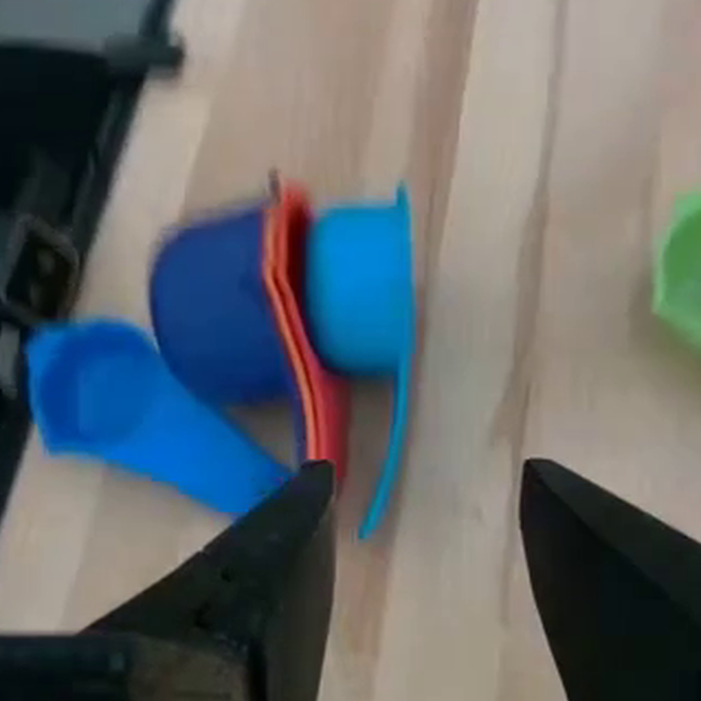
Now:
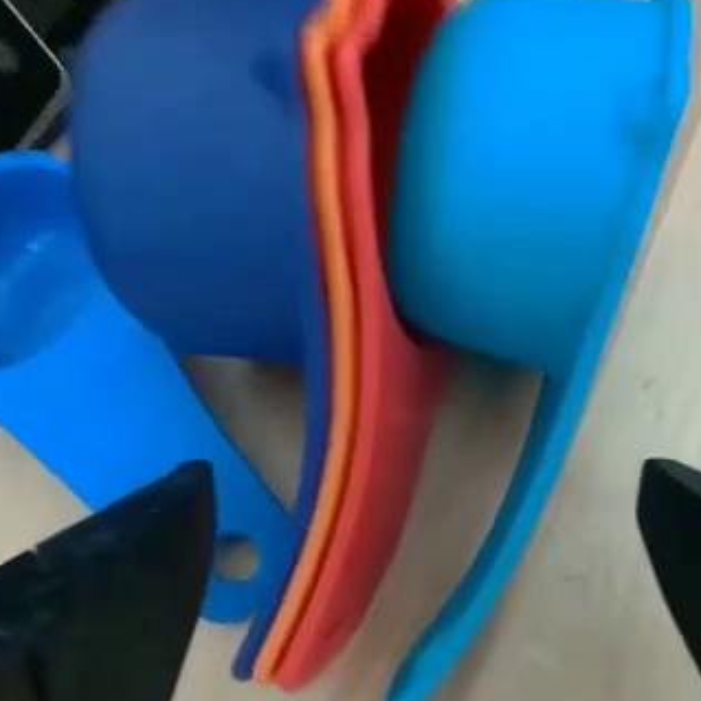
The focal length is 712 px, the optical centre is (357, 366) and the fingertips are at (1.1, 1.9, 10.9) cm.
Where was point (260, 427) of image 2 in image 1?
[262, 435]
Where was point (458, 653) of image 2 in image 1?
[385, 508]
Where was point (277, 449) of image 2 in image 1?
[276, 443]
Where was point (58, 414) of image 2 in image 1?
[164, 451]
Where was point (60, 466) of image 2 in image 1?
[174, 476]
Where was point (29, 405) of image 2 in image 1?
[144, 452]
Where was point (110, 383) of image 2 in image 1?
[186, 430]
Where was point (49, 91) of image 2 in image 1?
[71, 271]
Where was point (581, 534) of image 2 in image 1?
[427, 446]
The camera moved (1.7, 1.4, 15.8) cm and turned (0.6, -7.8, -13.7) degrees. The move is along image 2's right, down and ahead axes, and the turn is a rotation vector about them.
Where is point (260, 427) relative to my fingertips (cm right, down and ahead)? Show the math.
In image 1: (262, 435)
Lens distortion: small
With the camera's turn undone = (262, 435) rotated by (-0.6, 7.8, 13.7) degrees = (344, 429)
Shift in x = 344 − 260 = 84 px
Pixels from centre = 344 − 357 = -13 px
Depth = (focal length × move right − pixels from centre × move ahead) ÷ shift = (712 × 1.7 − (-13) × 15.8) ÷ 84 = (1210.4 − (-205.4)) ÷ 84 = 1415.8 ÷ 84 = 16.9 cm
Right of the camera = (x − centre x) × depth ÷ focal length = (260 − 357) × 16.9 ÷ 712 = -2.3 cm
Down from the camera = (y − centre y) × depth ÷ focal length = (427 − 366) × 16.9 ÷ 712 = 1.4 cm
Offset = (right, down, depth) − fingertips = (-2.3, 1.4, 16.9) − (1.1, 1.9, 10.9) = (-3.4, -0.5, 6.0) cm
Between the fingers? no
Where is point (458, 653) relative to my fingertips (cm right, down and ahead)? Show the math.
In image 1: (385, 508)
Lens distortion: small
With the camera's turn undone = (385, 508) rotated by (-0.6, 7.8, 13.7) degrees = (446, 532)
Shift in y = 532 − 653 = -121 px
Pixels from centre = 532 − 366 = 166 px
Depth = (focal length × move down − pixels from centre × move ahead) ÷ shift = (712 × 1.4 − 166 × 15.8) ÷ (-121) = (996.8 − 2622.8) ÷ (-121) = -1626 ÷ (-121) = 13.4 cm
Right of the camera = (x − centre x) × depth ÷ focal length = (458 − 357) × 13.4 ÷ 712 = 1.9 cm
Down from the camera = (y − centre y) × depth ÷ focal length = (653 − 366) × 13.4 ÷ 712 = 5.4 cm
Offset = (right, down, depth) − fingertips = (1.9, 5.4, 13.4) − (1.1, 1.9, 10.9) = (0.8, 3.5, 2.5) cm
Between the fingers? no
